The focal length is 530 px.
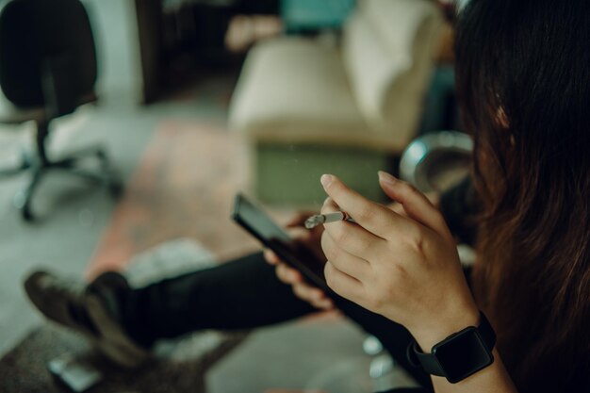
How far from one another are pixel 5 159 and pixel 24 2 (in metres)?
0.94

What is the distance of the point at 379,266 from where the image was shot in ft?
1.85

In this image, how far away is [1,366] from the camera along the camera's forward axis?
111 centimetres

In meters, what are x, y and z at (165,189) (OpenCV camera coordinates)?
(-0.57, -0.03, 2.34)

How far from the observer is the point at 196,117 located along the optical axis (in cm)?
318

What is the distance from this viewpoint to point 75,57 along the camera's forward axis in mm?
2066

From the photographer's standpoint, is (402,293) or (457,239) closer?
(402,293)

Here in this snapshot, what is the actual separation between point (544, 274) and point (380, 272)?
0.92ft

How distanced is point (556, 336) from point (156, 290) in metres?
0.71

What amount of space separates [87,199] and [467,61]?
6.16 feet

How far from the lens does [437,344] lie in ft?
1.96

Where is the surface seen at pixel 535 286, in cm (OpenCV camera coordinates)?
(33, 12, 73)

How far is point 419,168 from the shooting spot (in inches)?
62.3

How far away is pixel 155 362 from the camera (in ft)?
3.86

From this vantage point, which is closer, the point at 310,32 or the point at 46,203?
the point at 46,203

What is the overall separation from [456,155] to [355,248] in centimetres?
111

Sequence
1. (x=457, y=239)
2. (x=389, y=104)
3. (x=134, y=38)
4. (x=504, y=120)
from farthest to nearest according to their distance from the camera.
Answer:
(x=134, y=38) → (x=389, y=104) → (x=457, y=239) → (x=504, y=120)

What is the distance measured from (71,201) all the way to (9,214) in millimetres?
232

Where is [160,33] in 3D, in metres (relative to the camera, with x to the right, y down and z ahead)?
(-0.92, -1.12, 3.63)

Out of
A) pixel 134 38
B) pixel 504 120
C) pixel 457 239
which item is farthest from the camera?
pixel 134 38

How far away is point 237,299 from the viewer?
99 centimetres

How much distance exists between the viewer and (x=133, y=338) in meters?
1.05

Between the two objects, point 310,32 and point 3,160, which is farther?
point 310,32
